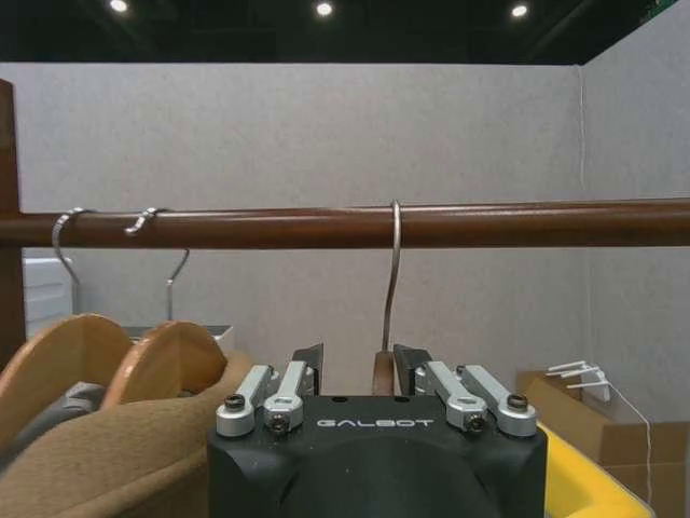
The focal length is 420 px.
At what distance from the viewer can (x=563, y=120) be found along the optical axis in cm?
182.4

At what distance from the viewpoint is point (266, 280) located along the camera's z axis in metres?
1.881

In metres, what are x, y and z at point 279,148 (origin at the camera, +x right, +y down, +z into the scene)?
(-0.266, -0.493, 1.845)

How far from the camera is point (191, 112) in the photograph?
1.820 metres

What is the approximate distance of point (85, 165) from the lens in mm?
1811

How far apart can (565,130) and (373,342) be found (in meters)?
1.251

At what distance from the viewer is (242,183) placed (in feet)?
6.076

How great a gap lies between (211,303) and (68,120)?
3.262 feet

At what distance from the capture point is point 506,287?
1816 mm

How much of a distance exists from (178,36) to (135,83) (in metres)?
1.692

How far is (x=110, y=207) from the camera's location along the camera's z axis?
1.814 metres

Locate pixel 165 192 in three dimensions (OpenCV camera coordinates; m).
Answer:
(-0.764, -0.300, 1.838)

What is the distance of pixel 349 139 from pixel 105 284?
3.966 ft

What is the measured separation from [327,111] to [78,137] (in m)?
1.077

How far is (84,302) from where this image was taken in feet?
5.657

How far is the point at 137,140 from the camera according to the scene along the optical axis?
1818mm

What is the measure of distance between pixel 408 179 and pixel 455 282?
0.502 m

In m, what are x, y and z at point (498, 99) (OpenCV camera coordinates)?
(0.690, -0.707, 1.842)
